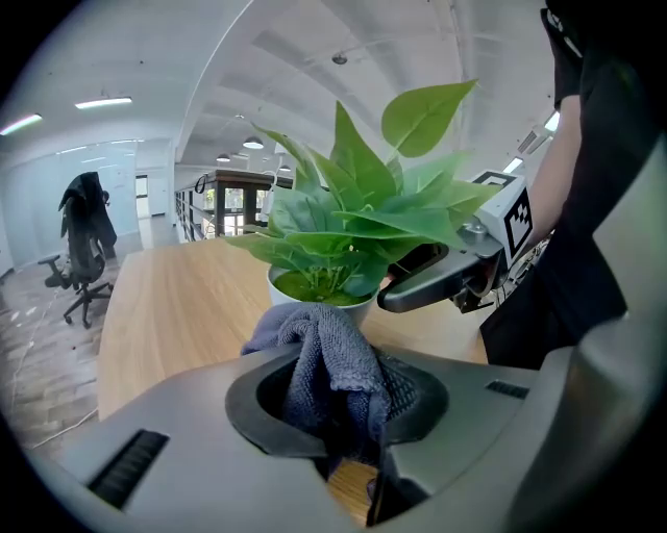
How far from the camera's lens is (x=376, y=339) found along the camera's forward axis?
0.222 m

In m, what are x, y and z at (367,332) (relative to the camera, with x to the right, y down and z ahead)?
(0.055, 0.104, 0.233)

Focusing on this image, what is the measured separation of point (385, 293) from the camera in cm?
13.6

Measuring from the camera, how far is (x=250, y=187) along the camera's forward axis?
0.655 metres

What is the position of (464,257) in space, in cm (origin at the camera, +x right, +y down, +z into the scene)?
(12.7, -0.9, 12.6)

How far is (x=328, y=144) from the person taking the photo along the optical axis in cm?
521.4

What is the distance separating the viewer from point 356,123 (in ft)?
12.817

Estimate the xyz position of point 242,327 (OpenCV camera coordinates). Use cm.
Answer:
(-12.3, 8.3, 19.1)

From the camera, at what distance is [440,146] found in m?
3.713

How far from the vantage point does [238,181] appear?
0.595 metres

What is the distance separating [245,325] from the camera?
19.5cm

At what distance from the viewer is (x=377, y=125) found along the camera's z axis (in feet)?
12.666
